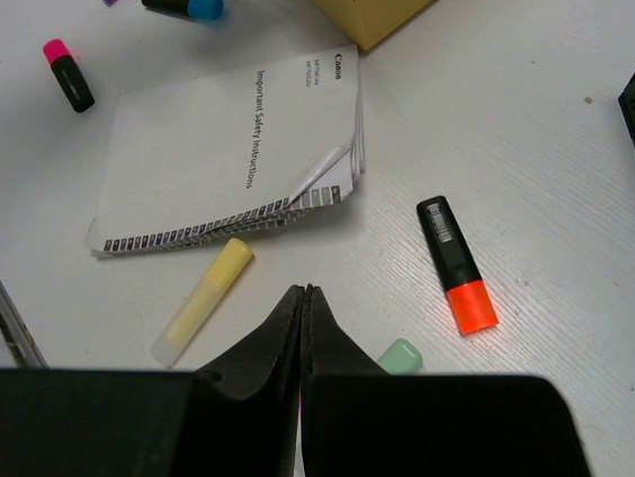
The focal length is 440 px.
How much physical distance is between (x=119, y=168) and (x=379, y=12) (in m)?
0.284

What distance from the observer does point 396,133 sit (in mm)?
379

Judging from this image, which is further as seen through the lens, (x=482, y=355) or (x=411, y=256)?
(x=411, y=256)

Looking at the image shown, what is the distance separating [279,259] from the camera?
1.211ft

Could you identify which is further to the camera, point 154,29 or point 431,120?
point 154,29

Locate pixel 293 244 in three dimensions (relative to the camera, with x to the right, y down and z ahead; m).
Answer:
(-0.020, 0.005, 0.370)

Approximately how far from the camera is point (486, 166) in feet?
1.144

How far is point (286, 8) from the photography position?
1.497 feet

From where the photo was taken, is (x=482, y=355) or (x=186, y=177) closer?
(x=482, y=355)

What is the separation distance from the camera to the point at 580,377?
28.6 centimetres

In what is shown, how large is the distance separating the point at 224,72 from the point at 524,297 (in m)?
0.345

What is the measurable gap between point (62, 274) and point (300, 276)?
23.8 centimetres

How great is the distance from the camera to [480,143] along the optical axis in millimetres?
357

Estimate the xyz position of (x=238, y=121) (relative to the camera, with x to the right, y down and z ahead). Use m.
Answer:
(-0.075, -0.110, 0.418)

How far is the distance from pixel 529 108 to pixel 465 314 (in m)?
0.179

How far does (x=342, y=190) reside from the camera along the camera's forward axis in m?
0.325

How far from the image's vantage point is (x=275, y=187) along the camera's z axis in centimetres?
35.6

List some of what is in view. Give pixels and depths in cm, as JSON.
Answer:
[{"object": "booklet", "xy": [223, 162], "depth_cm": 40.3}, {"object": "mint highlighter", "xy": [399, 356], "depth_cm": 30.5}]
